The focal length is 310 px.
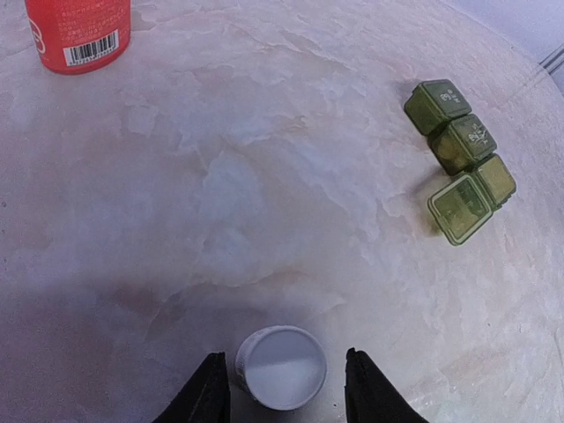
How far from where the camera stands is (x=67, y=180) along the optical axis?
0.104 metres

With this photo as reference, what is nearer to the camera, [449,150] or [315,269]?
[315,269]

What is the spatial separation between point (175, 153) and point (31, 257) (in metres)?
0.073

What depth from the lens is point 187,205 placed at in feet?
0.382

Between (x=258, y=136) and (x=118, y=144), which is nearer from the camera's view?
(x=118, y=144)

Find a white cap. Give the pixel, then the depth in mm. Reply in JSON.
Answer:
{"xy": [280, 367], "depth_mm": 85}

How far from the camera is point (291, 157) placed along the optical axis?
0.460 ft

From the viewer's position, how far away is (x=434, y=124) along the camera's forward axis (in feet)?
0.542

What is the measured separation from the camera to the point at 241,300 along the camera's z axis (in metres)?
0.110

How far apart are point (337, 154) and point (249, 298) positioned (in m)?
0.081

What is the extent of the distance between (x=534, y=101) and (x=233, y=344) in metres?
0.472

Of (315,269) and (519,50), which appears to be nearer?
(315,269)

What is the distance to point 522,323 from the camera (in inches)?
5.95

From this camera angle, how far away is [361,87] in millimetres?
178

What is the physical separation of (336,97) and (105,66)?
4.97 inches

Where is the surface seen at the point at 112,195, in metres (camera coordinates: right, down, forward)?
(-0.066, -0.006, 0.108)

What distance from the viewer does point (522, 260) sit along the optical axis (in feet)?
0.565

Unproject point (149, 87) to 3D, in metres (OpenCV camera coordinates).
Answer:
(-0.064, -0.059, 0.131)
